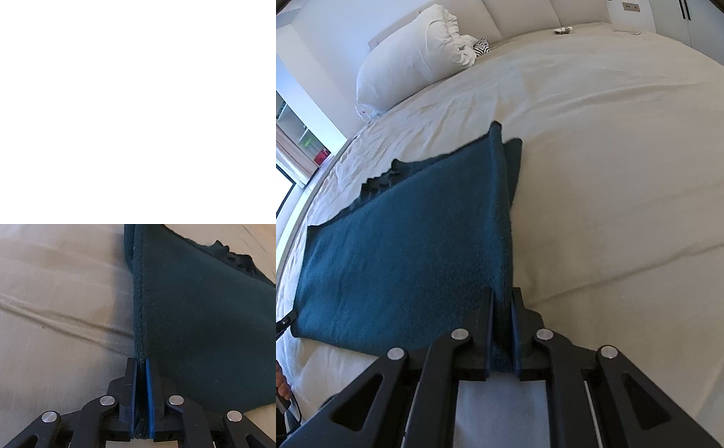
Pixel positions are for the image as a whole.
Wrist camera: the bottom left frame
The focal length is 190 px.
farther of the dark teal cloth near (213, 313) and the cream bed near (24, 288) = dark teal cloth
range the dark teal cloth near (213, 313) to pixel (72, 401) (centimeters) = 17.3
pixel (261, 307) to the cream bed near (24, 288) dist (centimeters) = 33.1
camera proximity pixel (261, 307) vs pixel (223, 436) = pixel (223, 436)
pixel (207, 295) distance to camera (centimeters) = 21.6
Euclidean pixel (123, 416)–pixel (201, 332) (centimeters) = 13.7
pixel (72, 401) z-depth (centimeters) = 12.1
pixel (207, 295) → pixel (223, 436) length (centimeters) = 18.4
